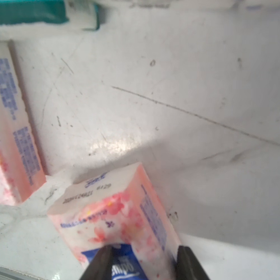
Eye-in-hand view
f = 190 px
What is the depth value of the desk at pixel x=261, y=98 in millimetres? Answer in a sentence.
In camera coordinates, the desk at pixel x=261, y=98 has a depth of 70 mm.

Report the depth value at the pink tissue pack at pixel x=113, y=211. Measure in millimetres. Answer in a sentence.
From the lens, the pink tissue pack at pixel x=113, y=211 is about 78 mm away.

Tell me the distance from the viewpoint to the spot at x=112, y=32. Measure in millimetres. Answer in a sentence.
The camera depth at the spot at x=112, y=32 is 79 mm.

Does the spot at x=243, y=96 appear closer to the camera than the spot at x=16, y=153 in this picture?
Yep.

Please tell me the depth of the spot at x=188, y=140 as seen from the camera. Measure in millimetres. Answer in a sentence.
The distance from the camera to the spot at x=188, y=140 is 84 mm.

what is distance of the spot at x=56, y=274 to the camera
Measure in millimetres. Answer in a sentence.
The camera is separated from the spot at x=56, y=274 by 167 mm.

